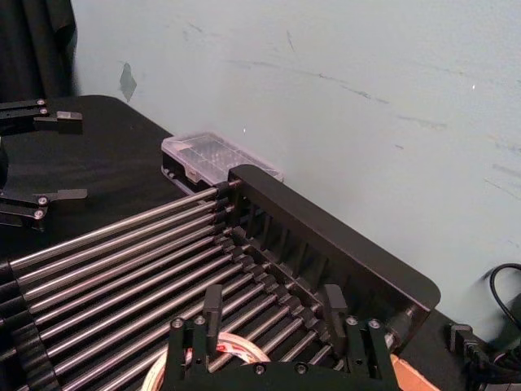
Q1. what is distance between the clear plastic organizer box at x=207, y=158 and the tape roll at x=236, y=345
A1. about 255 millimetres

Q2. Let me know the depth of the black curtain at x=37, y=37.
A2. about 745 millimetres

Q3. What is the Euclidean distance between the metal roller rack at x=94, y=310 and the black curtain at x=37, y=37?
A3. about 783 millimetres

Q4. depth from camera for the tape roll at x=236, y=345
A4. about 239 millimetres

